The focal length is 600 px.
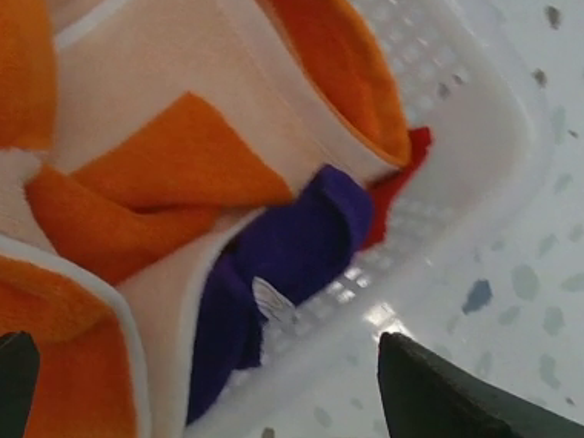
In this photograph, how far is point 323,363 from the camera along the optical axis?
22.4 cm

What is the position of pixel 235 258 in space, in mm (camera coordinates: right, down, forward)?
(-20, 14, 212)

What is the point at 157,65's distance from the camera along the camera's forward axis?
0.243 meters

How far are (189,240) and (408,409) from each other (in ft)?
0.395

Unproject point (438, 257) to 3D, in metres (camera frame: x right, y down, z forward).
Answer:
(0.054, 0.015, 0.228)

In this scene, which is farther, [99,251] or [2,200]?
[99,251]

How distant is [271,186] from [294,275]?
4.1 centimetres

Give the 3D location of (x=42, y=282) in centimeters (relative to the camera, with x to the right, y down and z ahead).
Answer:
(-6.8, 1.7, 15.7)

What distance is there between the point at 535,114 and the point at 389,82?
0.218 ft

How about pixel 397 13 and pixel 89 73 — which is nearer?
pixel 89 73

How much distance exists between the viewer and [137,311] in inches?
7.74

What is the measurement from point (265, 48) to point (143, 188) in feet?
0.283

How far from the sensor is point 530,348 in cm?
34.0

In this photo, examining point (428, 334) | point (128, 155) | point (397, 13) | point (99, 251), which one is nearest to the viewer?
point (99, 251)

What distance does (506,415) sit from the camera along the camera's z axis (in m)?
0.094

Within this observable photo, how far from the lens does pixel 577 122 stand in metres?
0.351

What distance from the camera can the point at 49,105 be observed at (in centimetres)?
20.0

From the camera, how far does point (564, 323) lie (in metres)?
0.343

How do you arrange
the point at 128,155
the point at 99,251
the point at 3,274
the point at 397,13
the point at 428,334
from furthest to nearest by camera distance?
the point at 428,334
the point at 397,13
the point at 128,155
the point at 99,251
the point at 3,274

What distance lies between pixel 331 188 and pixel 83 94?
101 mm

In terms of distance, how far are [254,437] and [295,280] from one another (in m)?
0.134

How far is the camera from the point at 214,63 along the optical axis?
0.256 m

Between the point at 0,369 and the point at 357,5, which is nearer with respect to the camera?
the point at 0,369
